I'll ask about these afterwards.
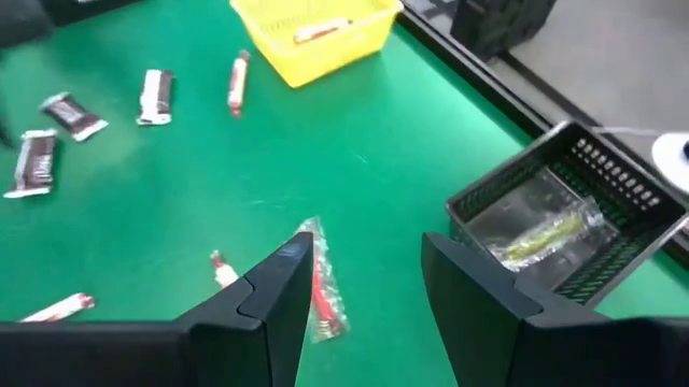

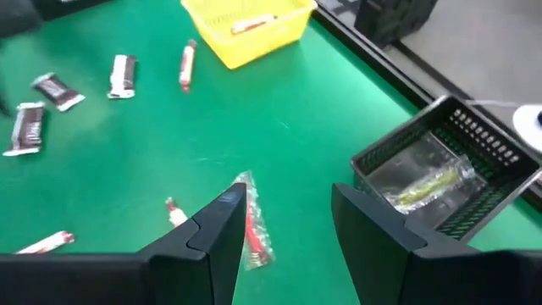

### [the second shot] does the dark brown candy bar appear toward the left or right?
left

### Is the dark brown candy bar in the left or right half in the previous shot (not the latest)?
left

